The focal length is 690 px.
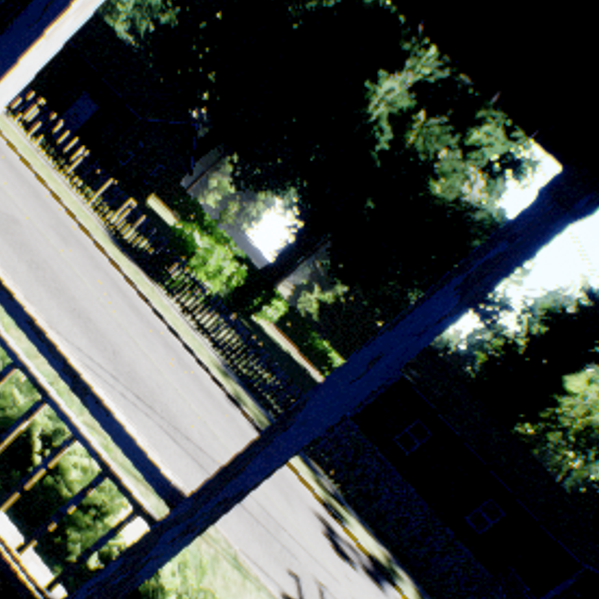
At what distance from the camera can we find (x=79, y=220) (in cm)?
1938

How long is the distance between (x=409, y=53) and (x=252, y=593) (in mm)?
34844

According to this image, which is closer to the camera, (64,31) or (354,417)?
(64,31)

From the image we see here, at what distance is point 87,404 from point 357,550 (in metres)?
15.8

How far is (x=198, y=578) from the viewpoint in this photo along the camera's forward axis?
6180 millimetres

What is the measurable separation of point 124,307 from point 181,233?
7056 mm

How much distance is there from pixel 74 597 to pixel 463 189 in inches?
1560

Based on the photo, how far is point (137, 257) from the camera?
75.1ft

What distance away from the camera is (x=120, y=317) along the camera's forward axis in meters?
15.1

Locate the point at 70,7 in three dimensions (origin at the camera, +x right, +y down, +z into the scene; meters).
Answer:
(-1.21, -1.52, 3.61)

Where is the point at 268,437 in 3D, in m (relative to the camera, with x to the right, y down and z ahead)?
(-0.17, 0.69, 3.43)

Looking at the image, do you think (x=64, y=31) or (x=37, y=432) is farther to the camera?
(x=37, y=432)

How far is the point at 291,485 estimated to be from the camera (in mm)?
17222

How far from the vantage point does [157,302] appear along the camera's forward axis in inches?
787

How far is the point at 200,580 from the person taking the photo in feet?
20.3

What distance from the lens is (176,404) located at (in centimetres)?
1358

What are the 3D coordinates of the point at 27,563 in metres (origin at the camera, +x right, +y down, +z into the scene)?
(-1.50, 1.46, 3.53)

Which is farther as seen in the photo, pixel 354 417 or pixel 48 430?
pixel 354 417

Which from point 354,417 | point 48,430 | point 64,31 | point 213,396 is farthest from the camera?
point 354,417

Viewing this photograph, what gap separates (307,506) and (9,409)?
479 inches

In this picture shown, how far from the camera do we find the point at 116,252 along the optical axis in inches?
807

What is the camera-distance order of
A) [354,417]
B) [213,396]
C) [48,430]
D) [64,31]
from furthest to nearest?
[354,417] → [213,396] → [48,430] → [64,31]

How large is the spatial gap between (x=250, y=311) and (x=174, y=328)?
81.1ft
